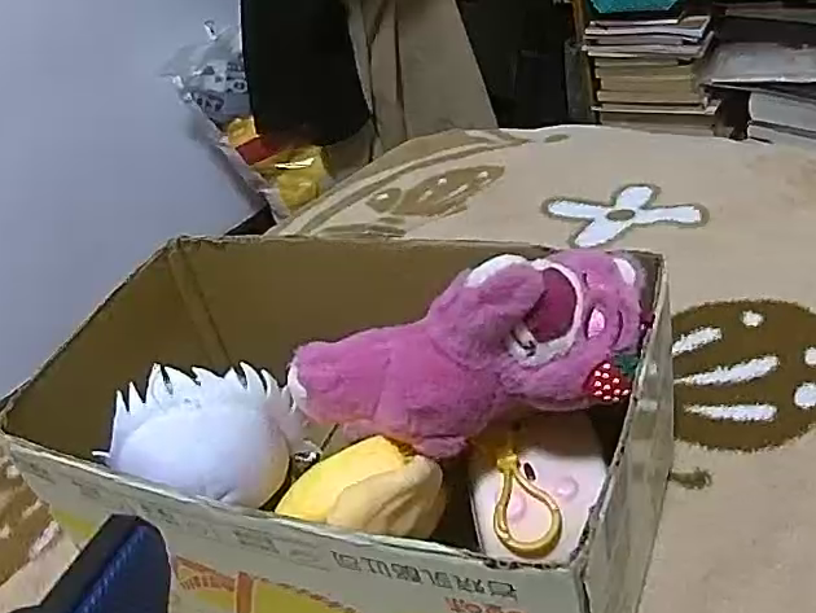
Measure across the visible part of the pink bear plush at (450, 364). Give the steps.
Actual size: about 11.7 cm
Edge pixels: (307, 415), (639, 299)
Size in pixels = sqrt((639 - 307)^2 + (415 - 299)^2) = 352 px
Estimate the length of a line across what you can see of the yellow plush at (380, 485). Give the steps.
Actual size: about 5.0 cm
Edge pixels: (303, 474), (445, 495)
Size in pixels = sqrt((445 - 303)^2 + (495 - 474)^2) = 144 px
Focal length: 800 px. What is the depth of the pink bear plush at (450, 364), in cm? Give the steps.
Depth = focal length * actual size / size in pixels = 800 * 11.7 / 352 = 26.6 cm
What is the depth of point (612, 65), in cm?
121.9
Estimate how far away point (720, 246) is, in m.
0.487
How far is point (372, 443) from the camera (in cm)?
26.6
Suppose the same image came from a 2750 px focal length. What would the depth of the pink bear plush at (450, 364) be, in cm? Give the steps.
Depth = focal length * actual size / size in pixels = 2750 * 11.7 / 352 = 91.4 cm
